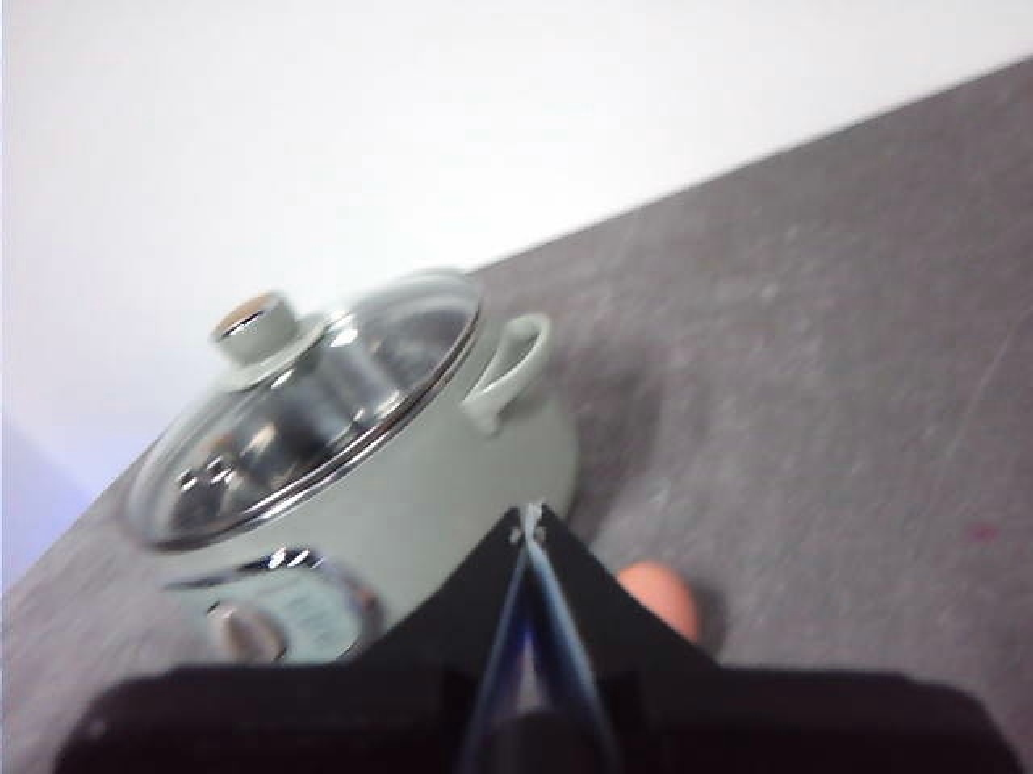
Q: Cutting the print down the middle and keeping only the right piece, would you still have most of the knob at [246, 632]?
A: no
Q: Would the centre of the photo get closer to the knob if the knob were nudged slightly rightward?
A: yes
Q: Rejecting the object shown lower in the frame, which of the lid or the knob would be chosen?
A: the lid
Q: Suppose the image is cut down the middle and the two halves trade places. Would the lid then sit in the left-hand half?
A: no
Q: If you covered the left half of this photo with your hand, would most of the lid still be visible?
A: no
